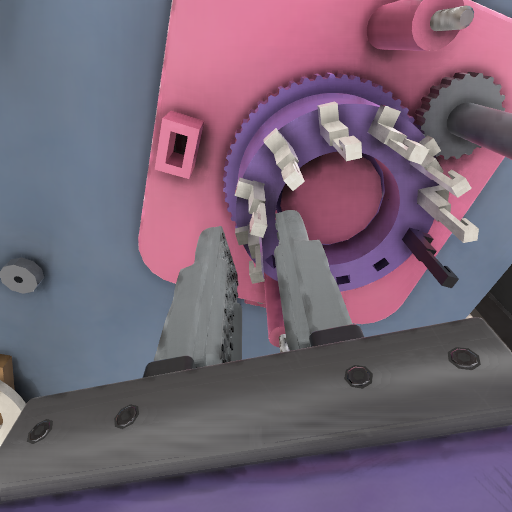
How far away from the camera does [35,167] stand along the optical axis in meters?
0.224

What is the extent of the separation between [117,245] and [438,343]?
0.241m

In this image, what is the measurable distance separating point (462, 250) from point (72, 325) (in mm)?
335

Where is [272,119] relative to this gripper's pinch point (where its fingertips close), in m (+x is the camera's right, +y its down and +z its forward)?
(0.008, -0.062, 0.011)

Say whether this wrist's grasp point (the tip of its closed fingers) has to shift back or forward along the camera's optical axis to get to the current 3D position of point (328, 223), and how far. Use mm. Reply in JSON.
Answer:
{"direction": "forward", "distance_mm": 30}

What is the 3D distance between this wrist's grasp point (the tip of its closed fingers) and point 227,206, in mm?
58

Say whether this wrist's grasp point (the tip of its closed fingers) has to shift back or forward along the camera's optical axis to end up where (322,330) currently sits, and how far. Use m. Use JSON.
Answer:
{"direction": "back", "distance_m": 0.073}

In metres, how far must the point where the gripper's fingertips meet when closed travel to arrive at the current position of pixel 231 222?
0.066

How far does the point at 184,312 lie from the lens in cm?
10.0

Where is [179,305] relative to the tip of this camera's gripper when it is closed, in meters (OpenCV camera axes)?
(-0.023, 0.020, -0.049)

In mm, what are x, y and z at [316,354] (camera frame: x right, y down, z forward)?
(12, 19, 65)

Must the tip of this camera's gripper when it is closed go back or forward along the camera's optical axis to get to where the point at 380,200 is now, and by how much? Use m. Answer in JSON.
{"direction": "forward", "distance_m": 0.024}

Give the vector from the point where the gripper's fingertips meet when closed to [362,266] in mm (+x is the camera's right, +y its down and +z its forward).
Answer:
(57, 10, 27)

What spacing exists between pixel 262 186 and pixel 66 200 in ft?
0.528

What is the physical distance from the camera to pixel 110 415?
0.210 ft

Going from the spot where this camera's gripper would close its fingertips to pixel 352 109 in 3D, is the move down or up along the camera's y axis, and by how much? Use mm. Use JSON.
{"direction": "up", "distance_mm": 56}

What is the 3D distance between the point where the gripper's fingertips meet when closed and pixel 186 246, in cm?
8.4

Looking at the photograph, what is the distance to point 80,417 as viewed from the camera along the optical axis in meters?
0.065

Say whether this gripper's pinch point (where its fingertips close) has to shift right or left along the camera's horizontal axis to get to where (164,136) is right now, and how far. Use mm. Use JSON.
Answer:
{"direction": "left", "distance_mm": 45}

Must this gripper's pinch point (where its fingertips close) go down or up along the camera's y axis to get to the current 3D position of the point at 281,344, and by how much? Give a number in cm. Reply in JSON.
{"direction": "down", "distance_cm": 5.5}
